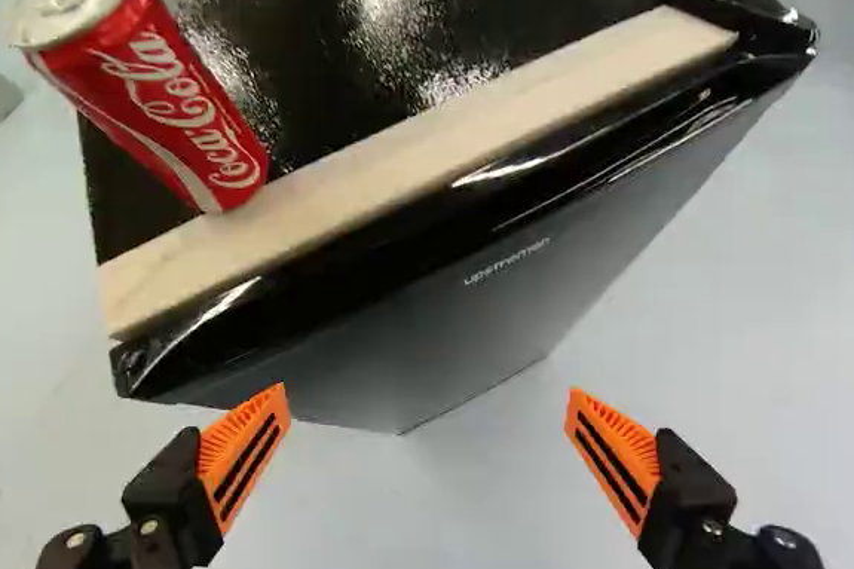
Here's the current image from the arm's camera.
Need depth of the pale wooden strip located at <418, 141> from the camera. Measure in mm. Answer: 225
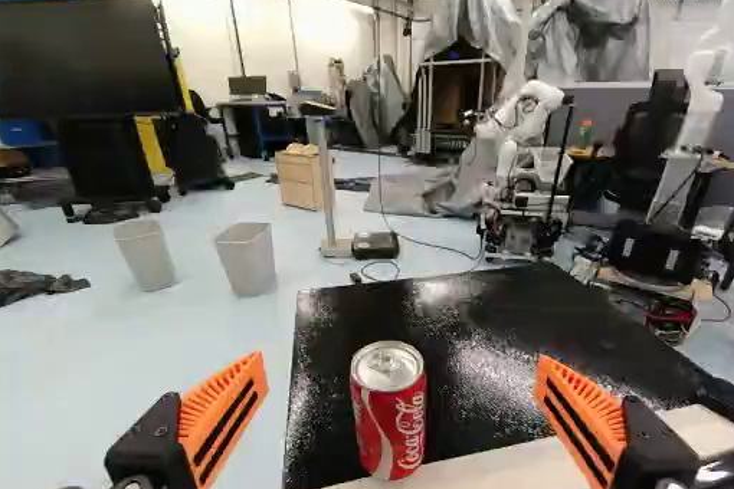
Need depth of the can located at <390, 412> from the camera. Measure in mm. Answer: 249
